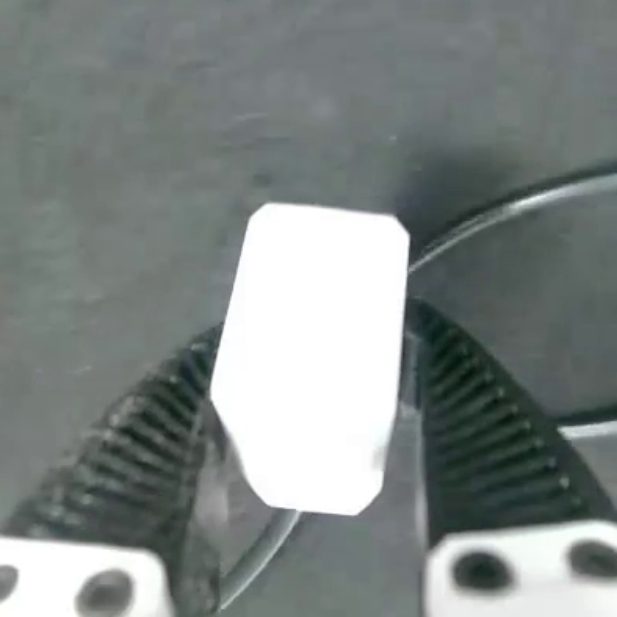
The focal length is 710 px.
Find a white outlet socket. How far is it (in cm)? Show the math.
Position in the image: (310, 277)
Edge pixels: (220, 347), (400, 370)
Size in pixels = √((400 - 220)² + (370 - 347)²) = 181 px
True size ≈ 2.8 cm
Depth = focal length × true size / size in pixels = 710 × 2.8 / 181 = 11.0 cm
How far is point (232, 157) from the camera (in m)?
0.13
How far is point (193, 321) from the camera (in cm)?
15.0
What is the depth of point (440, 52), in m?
0.12
